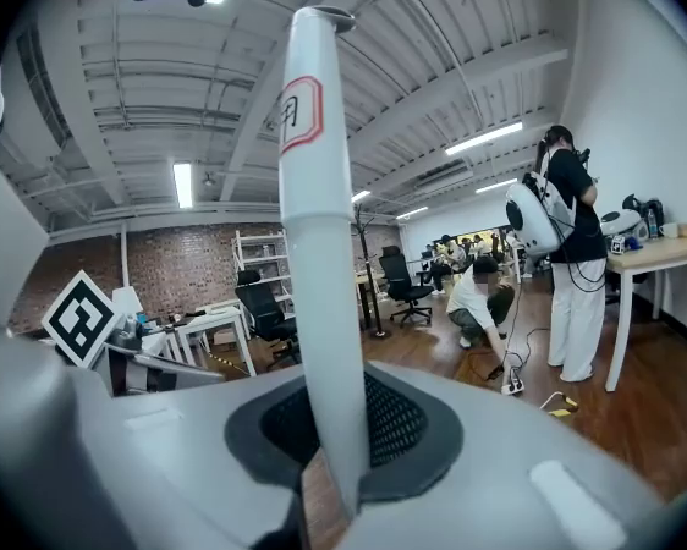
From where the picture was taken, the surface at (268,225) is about 13.6 feet away.
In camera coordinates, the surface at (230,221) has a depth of 11.6 feet.
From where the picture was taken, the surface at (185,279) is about 9.6 feet away.
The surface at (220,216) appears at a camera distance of 11.1 feet.
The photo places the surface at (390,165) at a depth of 11.9 feet.
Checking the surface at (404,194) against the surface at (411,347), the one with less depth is the surface at (411,347).
